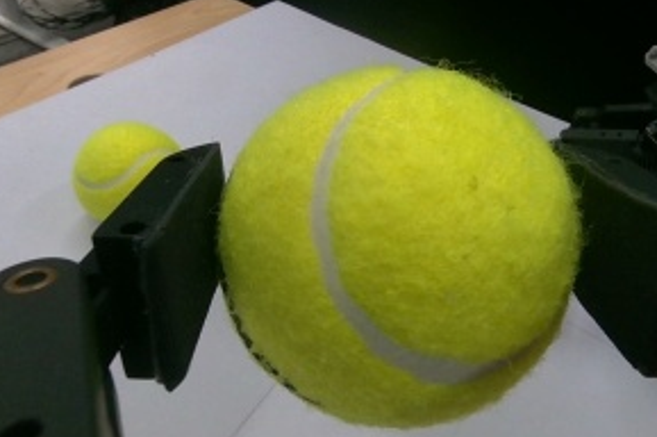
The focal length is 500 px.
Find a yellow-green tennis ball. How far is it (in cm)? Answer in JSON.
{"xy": [123, 149], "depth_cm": 27.7}
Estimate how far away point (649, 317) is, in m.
0.08
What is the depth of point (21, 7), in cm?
181.5
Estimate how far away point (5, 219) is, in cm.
30.7
